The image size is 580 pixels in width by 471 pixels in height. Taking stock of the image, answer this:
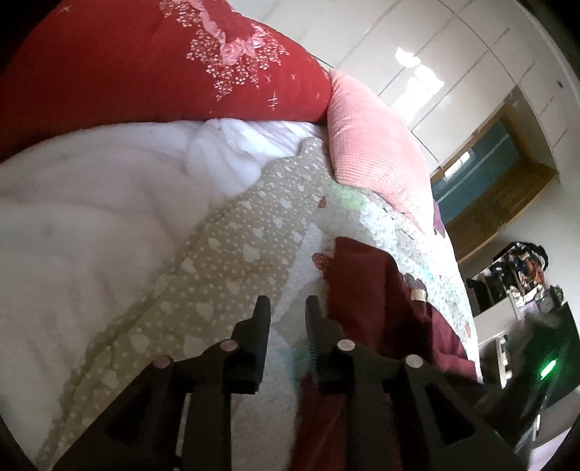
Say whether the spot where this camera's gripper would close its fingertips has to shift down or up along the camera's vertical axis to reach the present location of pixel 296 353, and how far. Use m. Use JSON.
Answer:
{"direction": "down", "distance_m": 0.052}

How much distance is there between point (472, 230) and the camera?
81.20 inches

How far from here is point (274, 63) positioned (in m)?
0.29

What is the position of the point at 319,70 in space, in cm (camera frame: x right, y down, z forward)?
(7.9, -44.6, 44.1)

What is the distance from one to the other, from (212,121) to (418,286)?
0.44 metres

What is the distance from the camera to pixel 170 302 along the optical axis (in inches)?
5.07

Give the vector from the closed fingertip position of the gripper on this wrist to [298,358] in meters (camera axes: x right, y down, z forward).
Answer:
(0.008, 0.056, 0.032)

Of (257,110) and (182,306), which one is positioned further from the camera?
(257,110)

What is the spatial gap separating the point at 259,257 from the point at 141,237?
0.10m

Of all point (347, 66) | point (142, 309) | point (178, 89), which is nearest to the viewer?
point (142, 309)

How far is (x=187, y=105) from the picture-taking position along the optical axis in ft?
0.69

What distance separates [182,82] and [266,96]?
0.17 meters

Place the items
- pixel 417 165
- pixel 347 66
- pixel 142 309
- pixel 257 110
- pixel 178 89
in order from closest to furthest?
pixel 142 309
pixel 178 89
pixel 257 110
pixel 417 165
pixel 347 66

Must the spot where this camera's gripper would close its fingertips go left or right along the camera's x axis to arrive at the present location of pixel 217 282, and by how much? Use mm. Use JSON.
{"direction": "left", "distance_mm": 53}

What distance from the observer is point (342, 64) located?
137.7 centimetres

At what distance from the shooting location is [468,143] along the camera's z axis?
5.876 ft

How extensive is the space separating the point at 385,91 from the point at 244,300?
79.72 inches

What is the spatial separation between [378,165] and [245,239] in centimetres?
33.8

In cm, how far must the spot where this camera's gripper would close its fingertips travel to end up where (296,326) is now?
6.1

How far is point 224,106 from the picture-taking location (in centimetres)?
26.0

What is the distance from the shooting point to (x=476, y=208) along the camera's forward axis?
7.164 feet

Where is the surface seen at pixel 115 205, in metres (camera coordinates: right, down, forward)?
(-0.136, -0.031, 0.134)

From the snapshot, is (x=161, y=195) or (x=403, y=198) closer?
(x=161, y=195)

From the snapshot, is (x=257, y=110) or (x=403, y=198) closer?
(x=257, y=110)

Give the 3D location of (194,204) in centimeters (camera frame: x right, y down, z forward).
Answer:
(-8.3, -3.6, 18.2)

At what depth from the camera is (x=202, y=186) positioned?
0.20 metres

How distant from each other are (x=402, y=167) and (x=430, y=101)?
1.70 metres
